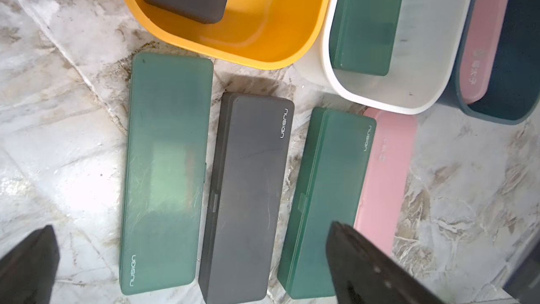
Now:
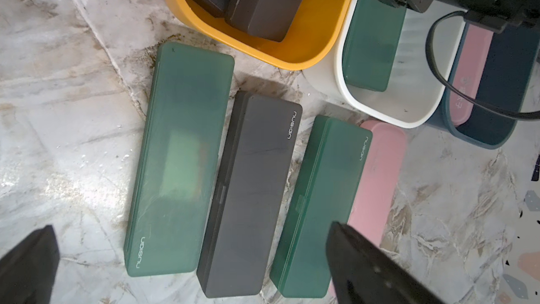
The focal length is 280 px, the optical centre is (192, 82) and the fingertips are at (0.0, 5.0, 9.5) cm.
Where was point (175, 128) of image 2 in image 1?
[158, 142]
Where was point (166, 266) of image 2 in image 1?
[161, 281]
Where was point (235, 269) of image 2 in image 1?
[236, 276]
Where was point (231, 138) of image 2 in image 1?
[220, 143]
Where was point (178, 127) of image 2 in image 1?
[161, 139]
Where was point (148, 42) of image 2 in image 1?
[120, 54]
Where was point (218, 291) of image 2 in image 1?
[220, 300]
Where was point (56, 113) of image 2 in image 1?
[32, 138]
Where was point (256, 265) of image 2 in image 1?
[258, 269]
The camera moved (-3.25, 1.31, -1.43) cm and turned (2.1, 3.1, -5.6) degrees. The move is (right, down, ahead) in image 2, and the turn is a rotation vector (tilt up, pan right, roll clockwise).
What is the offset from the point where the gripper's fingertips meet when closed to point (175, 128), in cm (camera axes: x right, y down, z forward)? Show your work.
In image 1: (158, 142)
Lens distortion: small
Corrected for the turn = (158, 142) rotated by (-2.1, -3.1, 5.6) degrees = (136, 149)
Parallax in x = 136 - 175 = -39 px
Pixels from centre = 136 - 192 = -56 px
Depth = (focal length × move right - pixels from centre × move ahead) / parallax = (280 × (-3.25) - (-56) × (-1.43)) / (-39) = (-910 - 80.08) / (-39) = -990.08 / (-39) = 25.4 cm
Right of the camera ≈ -1.5 cm
Down from the camera ≈ 4.0 cm
Offset = (right, down, depth) - fingertips = (-1.5, 4.0, 25.4) - (0.0, 5.0, 9.5) = (-1.5, -1.0, 15.9) cm
If I closed now, would that point be between the fingertips? no
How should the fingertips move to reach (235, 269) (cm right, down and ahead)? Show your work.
In image 1: (236, 276)
Lens distortion: small
Corrected for the turn = (236, 276) rotated by (-2.1, -3.1, 5.6) degrees = (202, 293)
Parallax in x = 202 - 235 = -33 px
Pixels from centre = 202 - 192 = 10 px
Depth = (focal length × move right - pixels from centre × move ahead) / parallax = (280 × (-3.25) - 10 × (-1.43)) / (-33) = (-910 - (-14.3)) / (-33) = -895.7 / (-33) = 27.1 cm
Right of the camera ≈ 4.1 cm
Down from the camera ≈ 16.9 cm
Offset = (right, down, depth) - fingertips = (4.1, 16.9, 27.1) - (0.0, 5.0, 9.5) = (4.1, 11.9, 17.6) cm
If I closed now, would that point be between the fingertips? no
